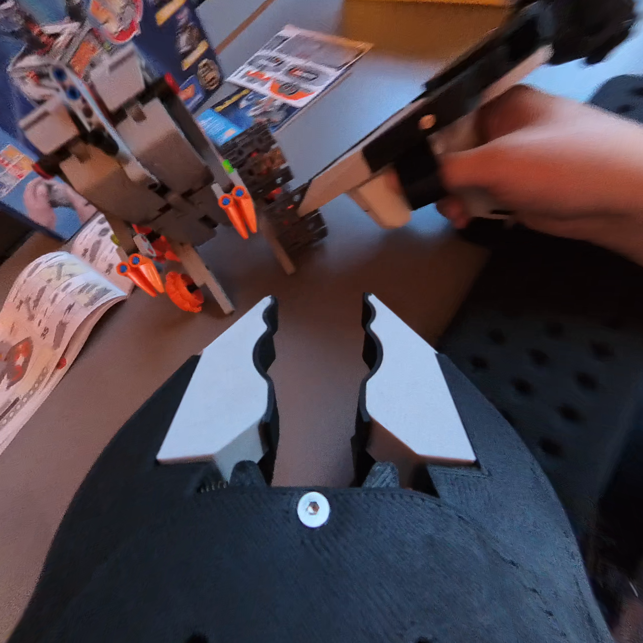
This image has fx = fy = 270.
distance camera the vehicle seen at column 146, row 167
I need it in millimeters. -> ~133 mm
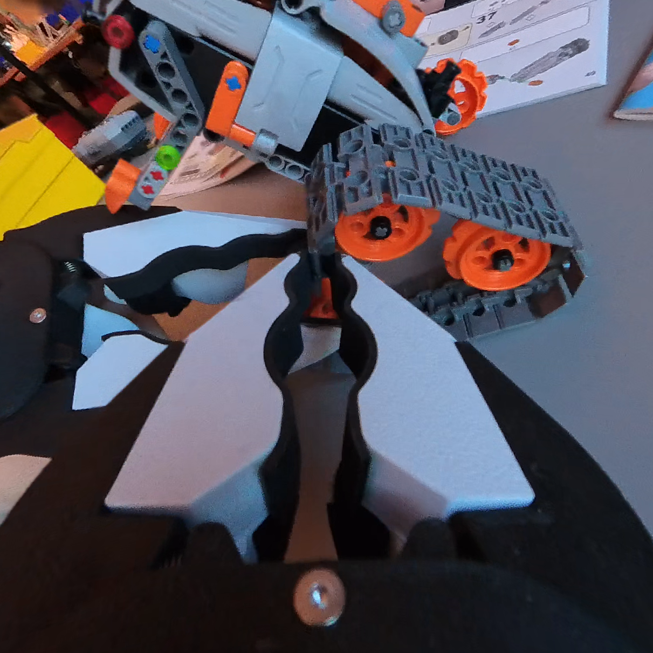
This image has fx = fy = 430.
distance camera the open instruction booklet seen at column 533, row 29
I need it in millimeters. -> ~239 mm
